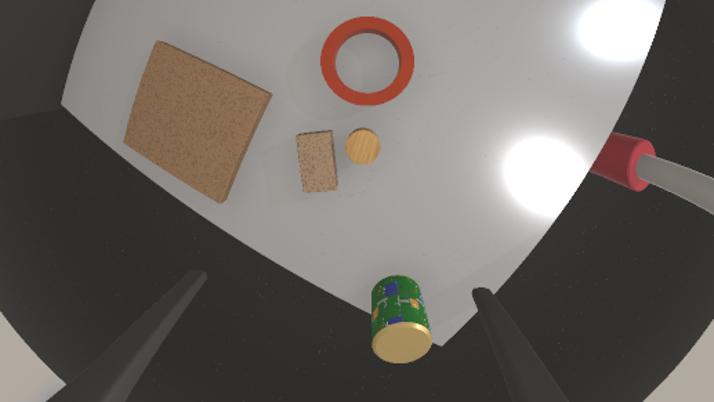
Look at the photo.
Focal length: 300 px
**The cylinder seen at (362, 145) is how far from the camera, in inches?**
roughly 12.8 in

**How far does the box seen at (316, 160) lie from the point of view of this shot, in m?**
roughly 0.340 m

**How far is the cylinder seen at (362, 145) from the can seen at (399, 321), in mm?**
roughly 204 mm

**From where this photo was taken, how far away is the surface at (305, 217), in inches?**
roughly 15.5 in

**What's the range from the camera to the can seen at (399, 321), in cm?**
roughly 32.0 cm

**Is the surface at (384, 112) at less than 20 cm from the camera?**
no

